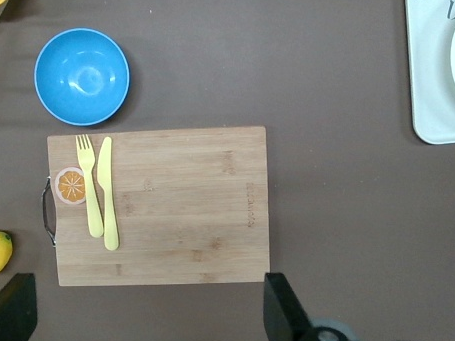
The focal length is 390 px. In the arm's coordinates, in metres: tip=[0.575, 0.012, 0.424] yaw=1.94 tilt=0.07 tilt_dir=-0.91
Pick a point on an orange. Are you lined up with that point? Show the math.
Orange: pixel (70, 186)
Going straight down, the gripper lands at: (186, 147)
Offset right in the picture: about -0.176 m
Offset up in the picture: about -0.058 m
Picture right, in the arm's axes = (cos(yaw), sin(yaw)) = (cos(1.94), sin(1.94)) = (-0.361, 0.933)
Picture up, in the arm's axes = (-sin(yaw), cos(yaw)) = (-0.933, -0.361)
Move = offset right * picture right + offset up * picture up = -0.176 * (-0.361, 0.933) + (-0.058) * (-0.933, -0.361) = (0.118, -0.143) m
Target = tip + move = (0.575, 0.012) + (0.118, -0.143) = (0.693, -0.131) m
Length of the move = sqrt(0.118^2 + (-0.143)^2) = 0.185 m
Lined up (within 0.02 m)? 0.185 >= 0.02, so no
